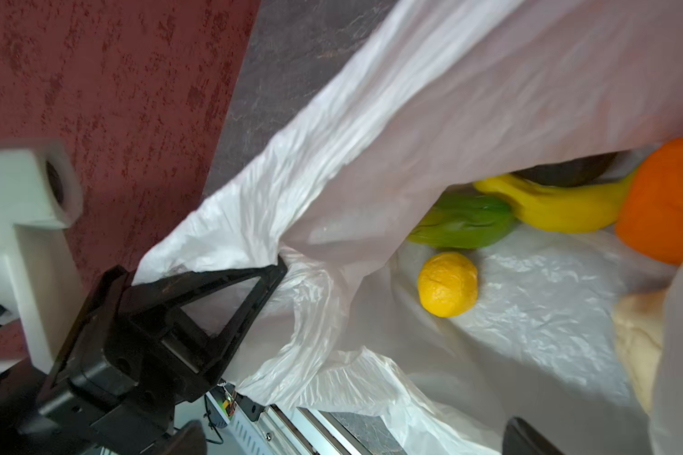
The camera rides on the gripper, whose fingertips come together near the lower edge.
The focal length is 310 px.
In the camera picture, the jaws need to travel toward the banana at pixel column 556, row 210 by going up.
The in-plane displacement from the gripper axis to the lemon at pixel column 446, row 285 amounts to 3.2 inches to the right and 1.7 inches down.
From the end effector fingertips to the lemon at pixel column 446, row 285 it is 7.5 inches.
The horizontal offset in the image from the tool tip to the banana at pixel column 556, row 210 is 6.2 inches to the right.
